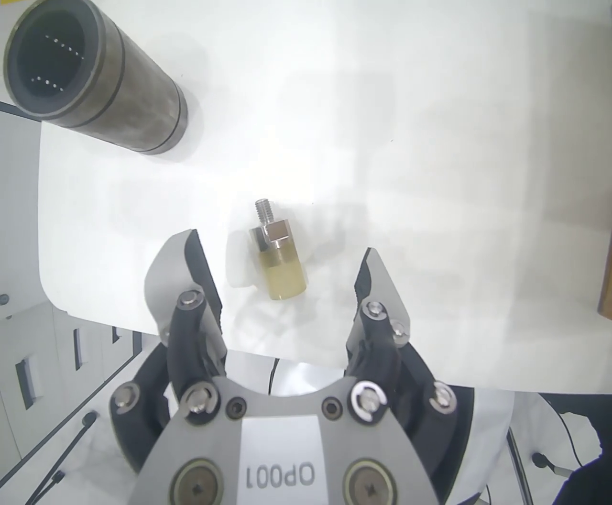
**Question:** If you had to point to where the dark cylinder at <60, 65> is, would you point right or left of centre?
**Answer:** left

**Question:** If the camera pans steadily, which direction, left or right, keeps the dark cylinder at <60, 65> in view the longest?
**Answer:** left

